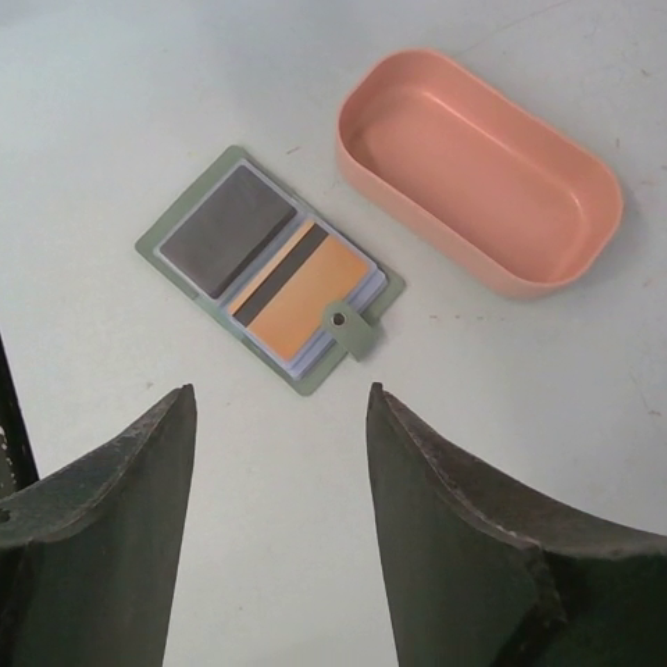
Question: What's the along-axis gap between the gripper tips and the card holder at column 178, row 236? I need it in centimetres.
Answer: 23.2 cm

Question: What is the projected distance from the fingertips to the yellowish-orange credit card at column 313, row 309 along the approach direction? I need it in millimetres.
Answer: 181 mm

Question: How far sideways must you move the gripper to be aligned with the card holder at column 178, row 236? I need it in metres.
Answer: left by 0.072 m

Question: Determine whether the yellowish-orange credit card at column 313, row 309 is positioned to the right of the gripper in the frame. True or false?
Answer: true

